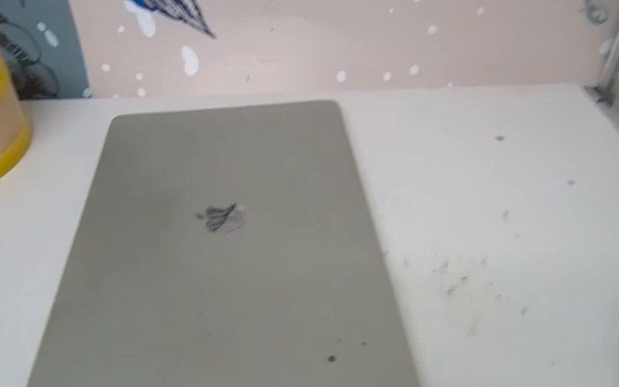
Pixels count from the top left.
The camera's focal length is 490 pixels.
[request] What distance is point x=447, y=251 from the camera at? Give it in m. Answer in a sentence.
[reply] From the lens, point x=447, y=251 is about 0.356 m away.
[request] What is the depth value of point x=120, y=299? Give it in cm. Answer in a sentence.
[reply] In camera coordinates, point x=120, y=299 has a depth of 30.5 cm.
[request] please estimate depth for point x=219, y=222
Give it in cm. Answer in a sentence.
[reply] In this image, the depth of point x=219, y=222 is roughly 35.8 cm.
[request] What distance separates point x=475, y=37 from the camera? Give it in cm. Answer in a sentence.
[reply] From the viewpoint of this photo, point x=475, y=37 is 56.0 cm away.
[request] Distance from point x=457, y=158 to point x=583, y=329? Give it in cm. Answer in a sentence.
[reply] Going straight from point x=583, y=329 to point x=457, y=158 covers 17.6 cm.
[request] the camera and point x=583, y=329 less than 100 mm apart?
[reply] no
